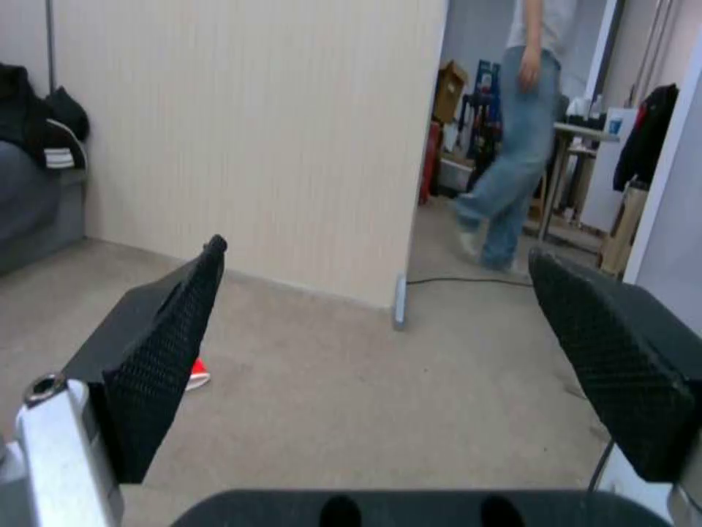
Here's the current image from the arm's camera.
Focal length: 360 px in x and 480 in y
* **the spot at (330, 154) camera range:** 123.4 cm
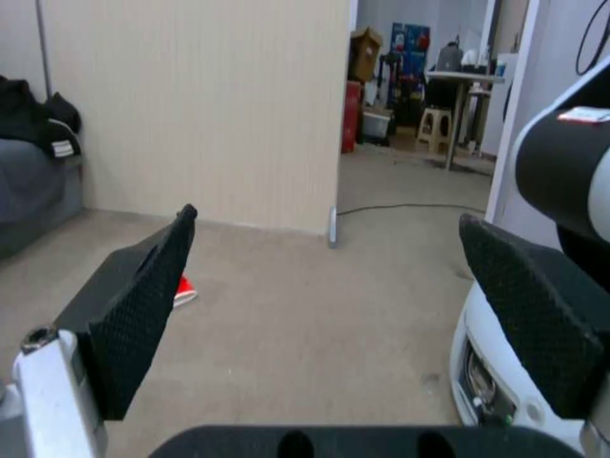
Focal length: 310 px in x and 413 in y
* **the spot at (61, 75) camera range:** 133.3 cm
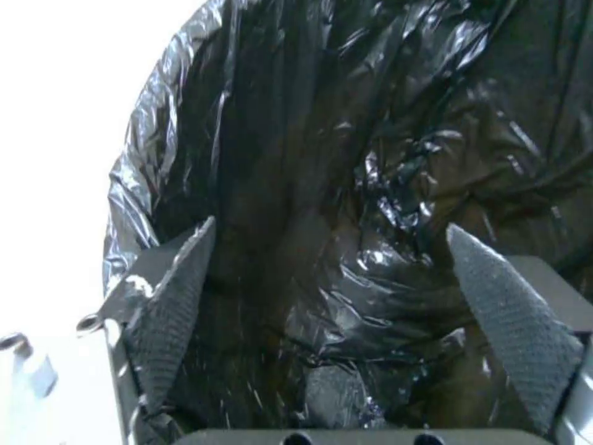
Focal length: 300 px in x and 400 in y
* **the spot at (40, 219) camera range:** 36.5 cm
